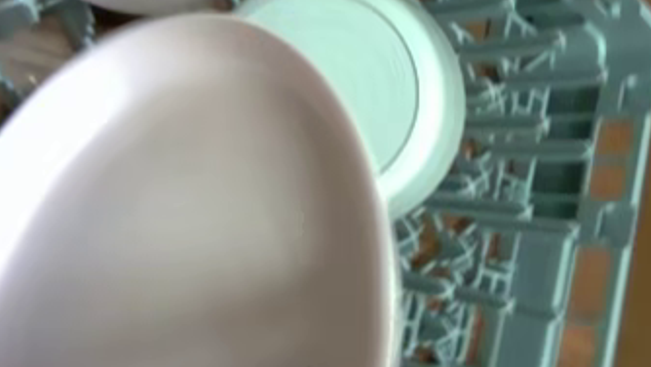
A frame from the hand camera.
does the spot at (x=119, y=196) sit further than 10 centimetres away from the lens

Yes

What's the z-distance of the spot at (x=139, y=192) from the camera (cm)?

Estimated at 21.2 centimetres.

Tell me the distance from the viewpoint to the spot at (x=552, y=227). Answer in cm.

About 42.3 centimetres.

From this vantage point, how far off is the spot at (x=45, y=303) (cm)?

About 22.5 centimetres.

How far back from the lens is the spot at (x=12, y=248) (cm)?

The camera is 23.3 centimetres from the spot at (x=12, y=248).

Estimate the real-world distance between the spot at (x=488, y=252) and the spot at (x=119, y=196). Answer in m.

Roughly 0.276 metres.

